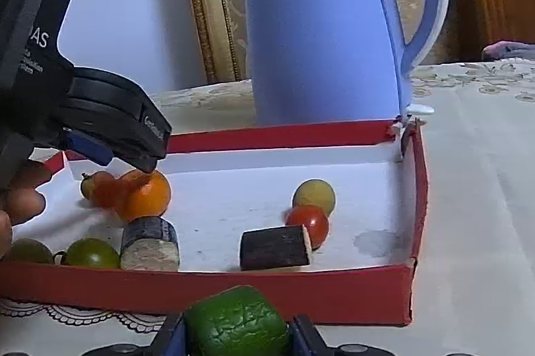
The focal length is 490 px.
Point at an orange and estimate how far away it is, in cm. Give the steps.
Location: (145, 192)
Edge pixels: (120, 195), (170, 197)
Size in pixels = √((170 - 120)² + (197 - 195)²) = 50 px
Actual size ≈ 3.6 cm
Distance = focal length × actual size / size in pixels = 490 × 3.6 / 50 = 35.3 cm
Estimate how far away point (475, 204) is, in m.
0.30
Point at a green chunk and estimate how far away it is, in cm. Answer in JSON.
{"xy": [237, 337], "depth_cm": 12.8}
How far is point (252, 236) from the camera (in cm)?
25.5
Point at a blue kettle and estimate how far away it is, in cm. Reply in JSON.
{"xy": [328, 55], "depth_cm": 40.7}
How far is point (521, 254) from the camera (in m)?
0.25
